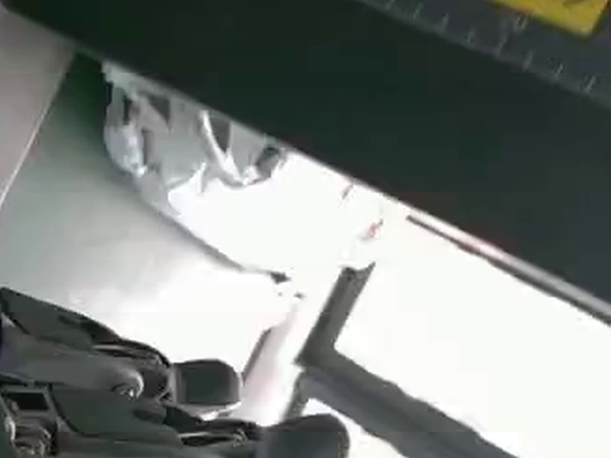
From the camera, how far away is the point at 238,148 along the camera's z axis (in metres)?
0.363

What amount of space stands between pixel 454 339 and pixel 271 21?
2.319m

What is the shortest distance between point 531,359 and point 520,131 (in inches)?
90.54

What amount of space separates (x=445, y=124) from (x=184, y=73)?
0.093 m

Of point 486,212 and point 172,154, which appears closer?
point 486,212

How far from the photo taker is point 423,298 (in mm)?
2562

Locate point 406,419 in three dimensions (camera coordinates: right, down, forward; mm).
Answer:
(313, 589, 2474)

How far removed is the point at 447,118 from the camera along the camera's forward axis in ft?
0.766

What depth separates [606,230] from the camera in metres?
0.208

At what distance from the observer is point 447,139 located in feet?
0.760

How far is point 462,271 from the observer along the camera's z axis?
8.306ft

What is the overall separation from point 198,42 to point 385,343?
2.359 metres

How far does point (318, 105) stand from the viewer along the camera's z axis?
0.821 ft

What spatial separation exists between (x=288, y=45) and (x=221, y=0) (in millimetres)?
33

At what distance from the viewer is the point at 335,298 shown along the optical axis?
2.630 m

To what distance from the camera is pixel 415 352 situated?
2.537 metres

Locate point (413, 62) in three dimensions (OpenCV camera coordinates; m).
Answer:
(0.032, -0.049, 0.242)

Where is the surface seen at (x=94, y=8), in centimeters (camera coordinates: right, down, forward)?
(-7.6, -7.9, 29.5)

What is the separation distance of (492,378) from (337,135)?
230.9 centimetres
